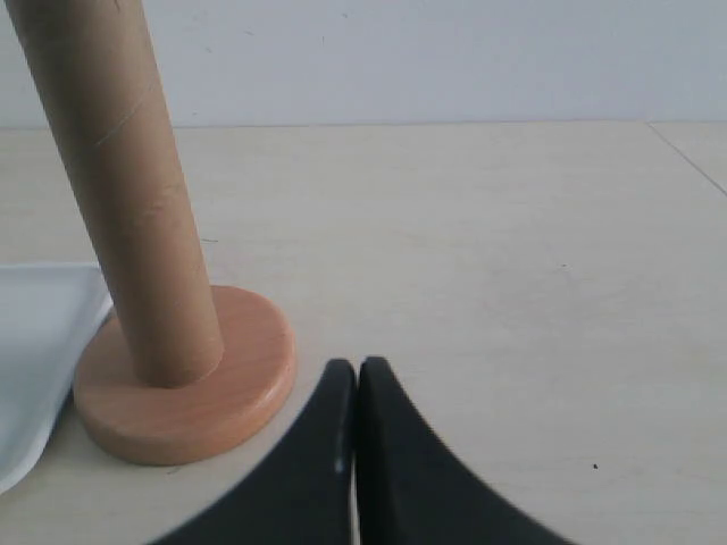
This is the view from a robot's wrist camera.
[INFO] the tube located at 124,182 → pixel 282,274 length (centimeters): 19.2
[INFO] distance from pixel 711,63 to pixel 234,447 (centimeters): 61.8
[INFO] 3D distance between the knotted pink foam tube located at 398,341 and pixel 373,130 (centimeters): No knotted pink foam tube in this image
